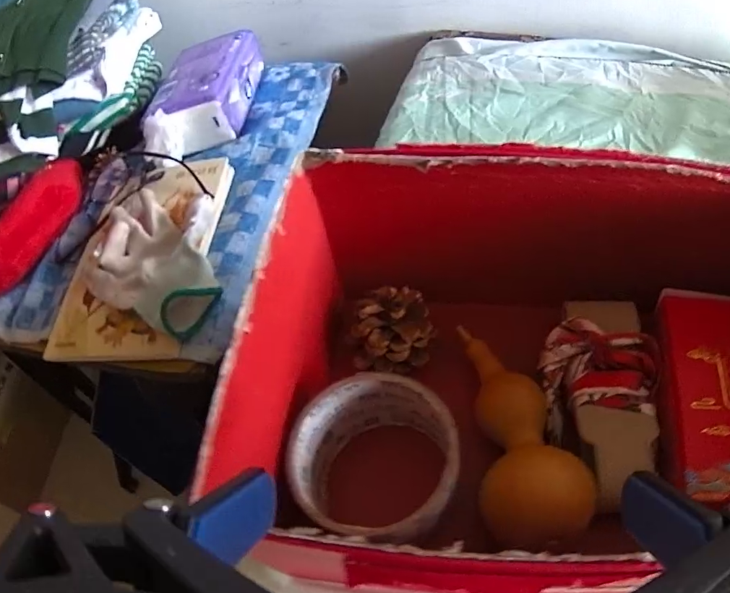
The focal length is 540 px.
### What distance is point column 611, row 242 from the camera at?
Looks like 29.4 centimeters.

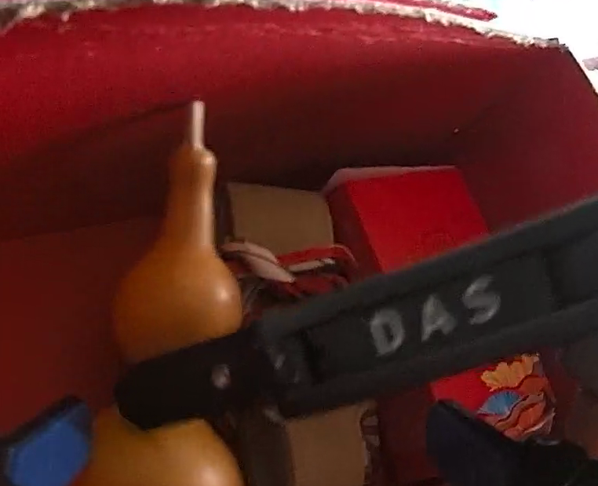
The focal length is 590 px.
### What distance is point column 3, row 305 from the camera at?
Looks like 19.1 centimeters.

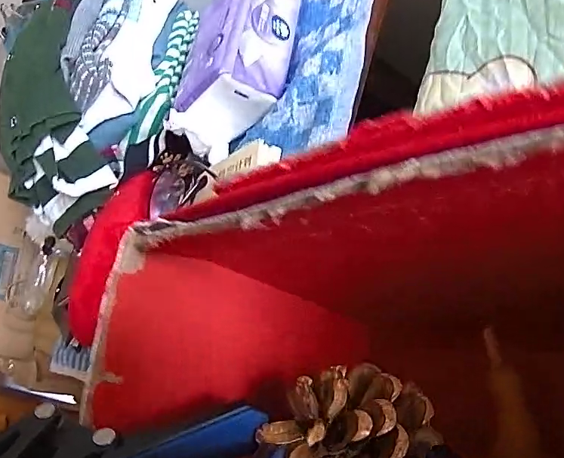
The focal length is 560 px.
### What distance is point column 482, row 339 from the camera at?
Looks like 21.4 centimeters.

